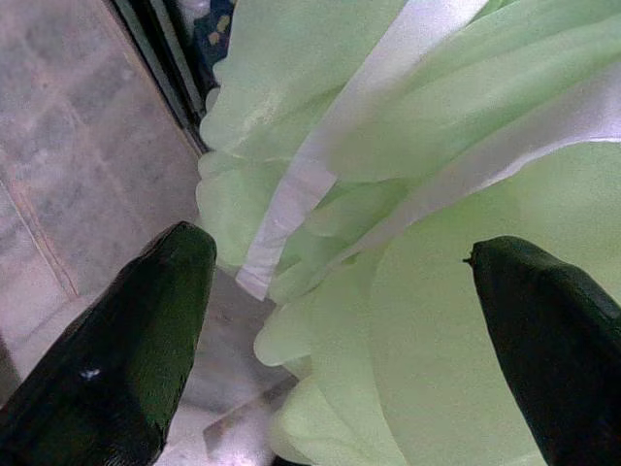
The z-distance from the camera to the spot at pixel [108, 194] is 67 centimeters.
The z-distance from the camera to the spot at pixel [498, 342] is 9 centimeters.
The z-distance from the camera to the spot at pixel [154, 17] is 43 centimeters.
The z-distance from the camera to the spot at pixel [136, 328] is 6 centimeters.
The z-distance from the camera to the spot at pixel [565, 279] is 7 centimeters.
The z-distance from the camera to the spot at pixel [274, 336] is 31 centimeters.
